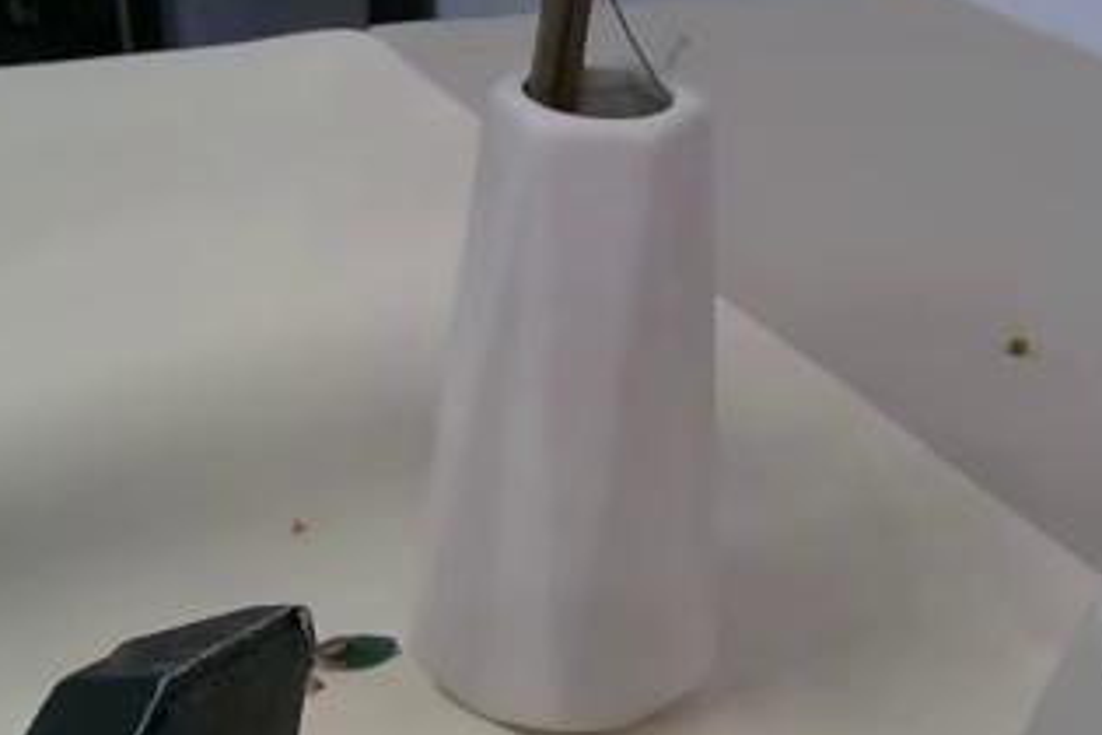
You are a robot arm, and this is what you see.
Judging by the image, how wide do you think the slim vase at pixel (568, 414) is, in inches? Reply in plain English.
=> The slim vase at pixel (568, 414) is roughly 2.4 inches across.
